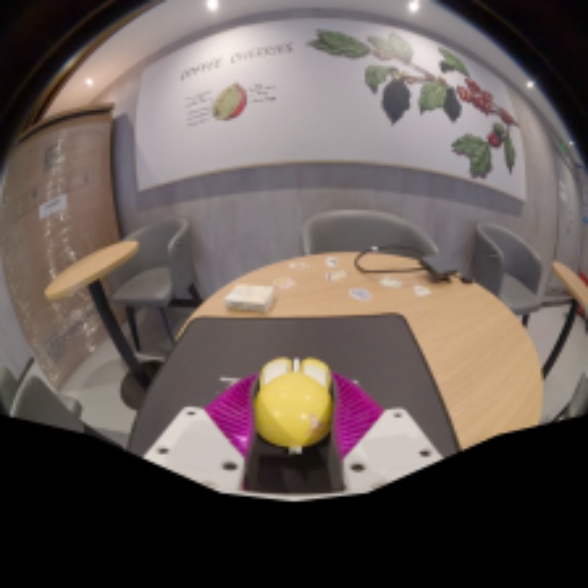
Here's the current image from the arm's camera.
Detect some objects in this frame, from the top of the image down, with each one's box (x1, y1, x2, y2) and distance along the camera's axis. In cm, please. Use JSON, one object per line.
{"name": "gray chair", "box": [302, 210, 438, 257], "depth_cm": 105.1}
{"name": "gray chair", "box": [110, 218, 202, 352], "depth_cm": 138.0}
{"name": "black power adapter", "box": [420, 252, 457, 281], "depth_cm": 36.3}
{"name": "small paper sticker", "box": [378, 276, 402, 289], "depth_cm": 38.3}
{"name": "small paper sticker", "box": [349, 289, 373, 302], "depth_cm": 34.9}

